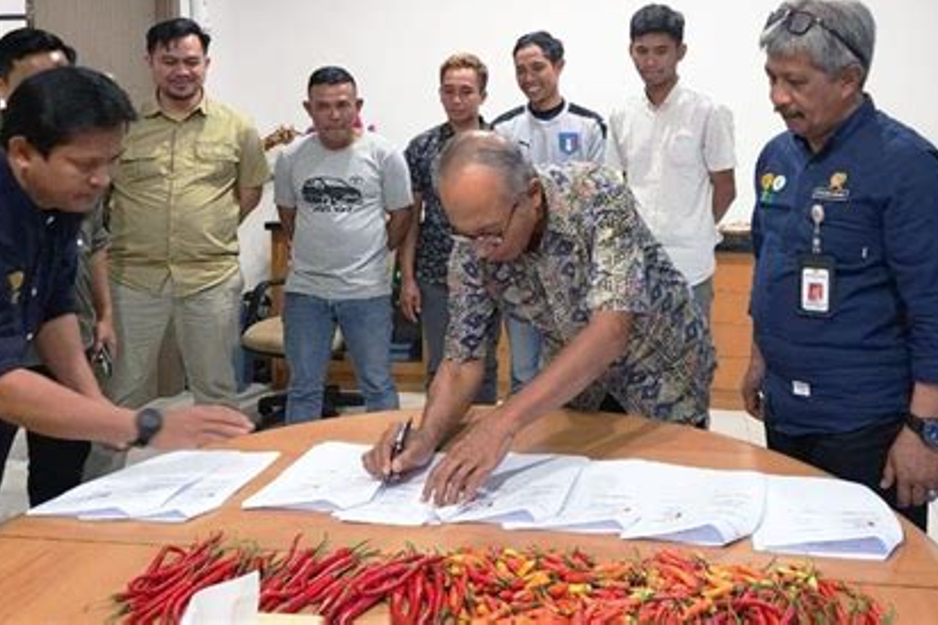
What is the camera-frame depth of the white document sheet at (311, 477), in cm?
170.1
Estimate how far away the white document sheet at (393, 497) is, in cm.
158.5
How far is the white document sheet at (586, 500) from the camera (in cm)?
158.2
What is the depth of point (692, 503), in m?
1.550
